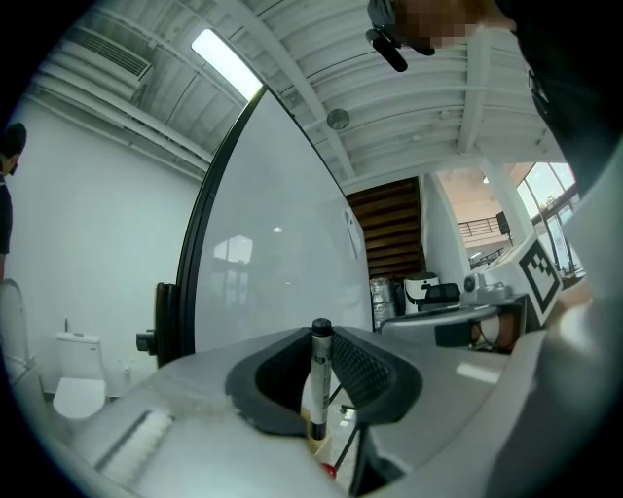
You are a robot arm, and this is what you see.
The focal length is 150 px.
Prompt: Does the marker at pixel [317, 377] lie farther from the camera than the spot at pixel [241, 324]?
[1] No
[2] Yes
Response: [1] No

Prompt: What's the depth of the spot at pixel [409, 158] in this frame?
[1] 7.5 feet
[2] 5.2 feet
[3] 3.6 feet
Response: [2] 5.2 feet

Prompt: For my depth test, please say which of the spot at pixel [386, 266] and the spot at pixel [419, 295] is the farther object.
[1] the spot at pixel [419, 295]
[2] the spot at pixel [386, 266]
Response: [2] the spot at pixel [386, 266]

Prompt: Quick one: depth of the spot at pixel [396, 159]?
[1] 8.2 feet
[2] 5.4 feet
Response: [2] 5.4 feet

